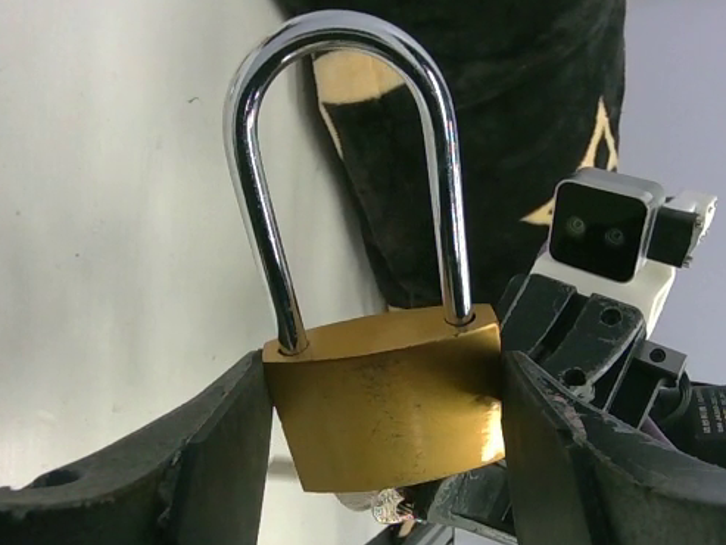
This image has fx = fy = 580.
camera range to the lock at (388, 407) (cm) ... 14
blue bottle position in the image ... No blue bottle in view.
